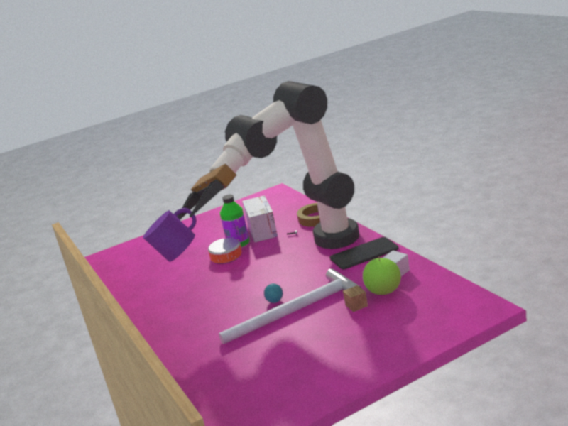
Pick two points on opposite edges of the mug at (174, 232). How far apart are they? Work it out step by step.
True size ≈ 8.7 cm
Endpoints: (159, 217), (188, 245)
Size in the image = sqrt((188 - 159)^2 + (245 - 217)^2) = 40 px
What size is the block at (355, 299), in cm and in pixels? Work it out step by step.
True size ≈ 5.0 cm
Endpoints: (351, 287), (359, 309)
Size in the image = sqrt((359 - 351)^2 + (309 - 287)^2) = 23 px
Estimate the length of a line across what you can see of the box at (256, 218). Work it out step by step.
True size ≈ 7.0 cm
Endpoints: (247, 221), (273, 215)
Size in the image = sqrt((273 - 247)^2 + (221 - 215)^2) = 27 px
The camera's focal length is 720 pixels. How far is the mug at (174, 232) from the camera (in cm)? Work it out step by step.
Depth = focal length * true size / size in the image = 720 * 8.7 / 40 = 156.6 cm
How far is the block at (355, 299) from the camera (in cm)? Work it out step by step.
Depth = focal length * true size / size in the image = 720 * 5.0 / 23 = 156.5 cm
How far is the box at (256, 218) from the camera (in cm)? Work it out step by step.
Depth = focal length * true size / size in the image = 720 * 7.0 / 27 = 186.7 cm
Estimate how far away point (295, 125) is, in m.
1.71
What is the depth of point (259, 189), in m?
4.01
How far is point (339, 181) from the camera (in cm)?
176.7
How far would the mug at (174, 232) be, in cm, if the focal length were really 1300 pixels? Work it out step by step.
Depth = focal length * true size / size in the image = 1300 * 8.7 / 40 = 282.7 cm
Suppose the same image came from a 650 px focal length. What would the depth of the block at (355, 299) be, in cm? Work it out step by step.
Depth = focal length * true size / size in the image = 650 * 5.0 / 23 = 141.3 cm
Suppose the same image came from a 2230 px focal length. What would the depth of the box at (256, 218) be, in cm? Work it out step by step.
Depth = focal length * true size / size in the image = 2230 * 7.0 / 27 = 578.1 cm
